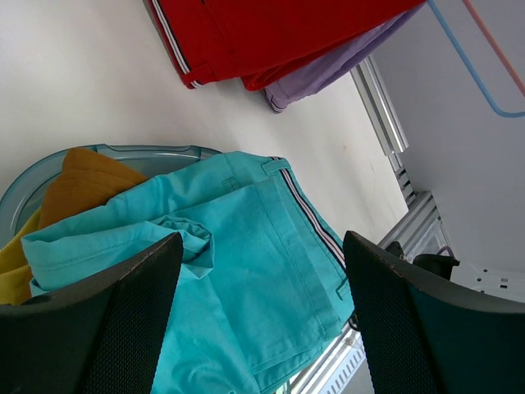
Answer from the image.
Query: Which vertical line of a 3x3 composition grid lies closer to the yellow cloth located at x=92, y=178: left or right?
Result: left
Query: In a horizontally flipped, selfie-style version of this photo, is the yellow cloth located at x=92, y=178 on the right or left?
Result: right
